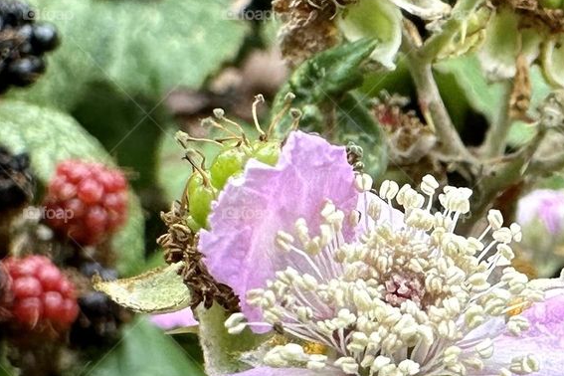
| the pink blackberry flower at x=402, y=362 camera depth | 10 cm |
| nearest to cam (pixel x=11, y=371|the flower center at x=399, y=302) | the flower center at x=399, y=302 |
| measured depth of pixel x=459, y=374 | 10 cm |
